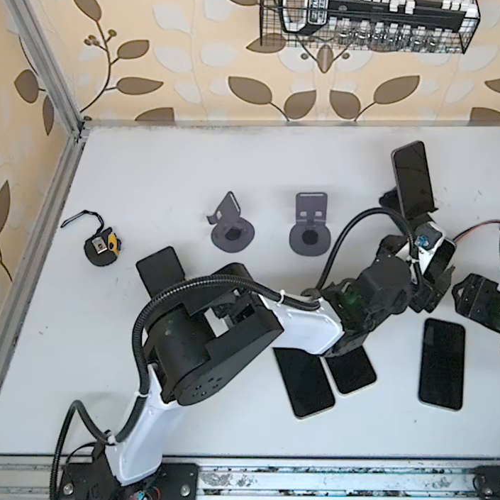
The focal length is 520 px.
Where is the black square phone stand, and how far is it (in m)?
(161, 270), 0.881 m
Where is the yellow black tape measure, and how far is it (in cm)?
(108, 245), 98.8 cm
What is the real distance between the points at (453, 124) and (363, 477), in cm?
80.0
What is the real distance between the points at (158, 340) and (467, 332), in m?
0.581
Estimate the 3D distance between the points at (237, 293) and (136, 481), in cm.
28.0
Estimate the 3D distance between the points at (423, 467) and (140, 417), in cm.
45.3
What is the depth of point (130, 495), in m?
0.647
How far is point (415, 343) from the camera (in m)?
0.893
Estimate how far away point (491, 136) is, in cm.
121.5
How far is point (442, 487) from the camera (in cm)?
75.9
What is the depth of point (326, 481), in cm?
76.4
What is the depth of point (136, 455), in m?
0.605
